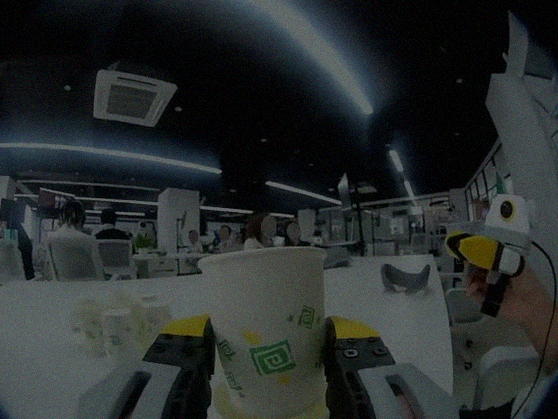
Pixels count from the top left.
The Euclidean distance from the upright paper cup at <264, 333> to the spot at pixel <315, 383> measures 0.04m.
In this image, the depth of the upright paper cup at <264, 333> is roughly 0.08m.
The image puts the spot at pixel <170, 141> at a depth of 2.94m.
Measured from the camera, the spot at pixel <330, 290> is 0.67m away.
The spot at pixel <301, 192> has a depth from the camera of 5.40m.
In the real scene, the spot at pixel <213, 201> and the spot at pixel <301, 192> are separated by 2.30m, point to point.
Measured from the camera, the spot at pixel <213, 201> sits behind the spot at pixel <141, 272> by 3.13m.
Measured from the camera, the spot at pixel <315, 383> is 0.08m away.
